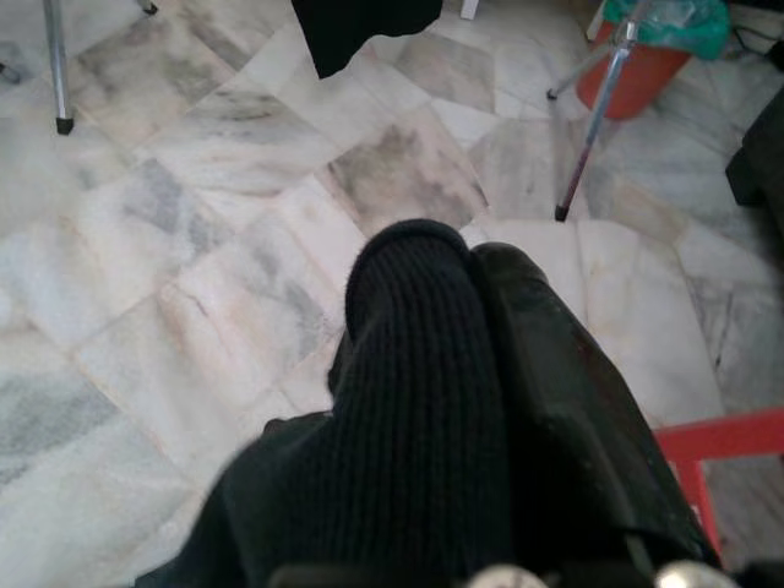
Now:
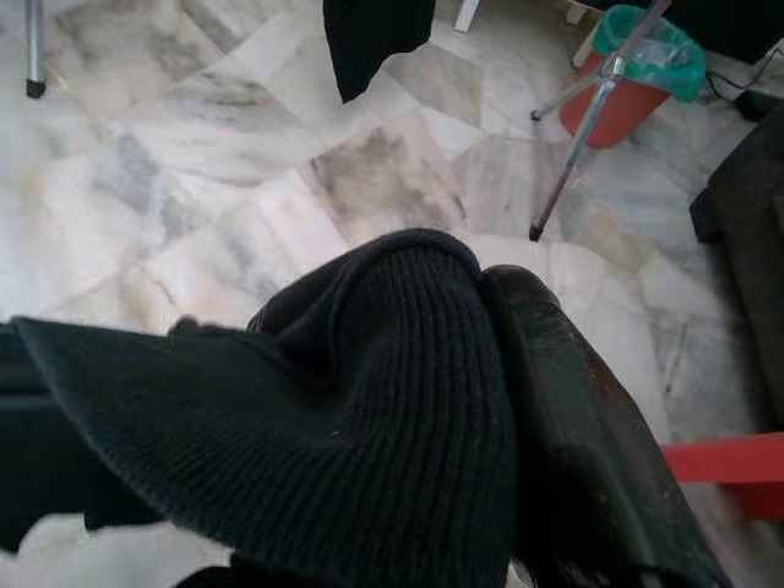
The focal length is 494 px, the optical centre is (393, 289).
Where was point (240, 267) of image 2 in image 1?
[267, 275]
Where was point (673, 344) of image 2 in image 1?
[719, 314]
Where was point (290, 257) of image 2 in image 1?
[316, 262]
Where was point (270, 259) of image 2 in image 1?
[295, 265]
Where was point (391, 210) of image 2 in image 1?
[411, 205]
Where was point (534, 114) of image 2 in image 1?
[550, 93]
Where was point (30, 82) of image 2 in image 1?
[59, 120]
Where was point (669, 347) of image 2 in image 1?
[715, 317]
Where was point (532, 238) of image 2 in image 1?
[558, 218]
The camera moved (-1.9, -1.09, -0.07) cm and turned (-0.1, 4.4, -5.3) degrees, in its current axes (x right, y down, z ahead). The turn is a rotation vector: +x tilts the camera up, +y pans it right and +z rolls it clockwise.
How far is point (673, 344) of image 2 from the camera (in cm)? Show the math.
Same point in image 1: (719, 314)
Lens distortion: small
Without the rotation = (719, 314) rotated by (0.1, -4.4, 5.3) degrees = (664, 339)
Parallax in x = 664 − 673 = -9 px, too small to triangulate
Depth ≈ 100.6 cm
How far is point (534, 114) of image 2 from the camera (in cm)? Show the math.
Same point in image 1: (550, 93)
Lens distortion: small
Without the rotation = (550, 93) rotated by (0.1, -4.4, 5.3) degrees = (526, 110)
Parallax in x = 526 − 534 = -8 px, too small to triangulate
Depth ≈ 119.5 cm
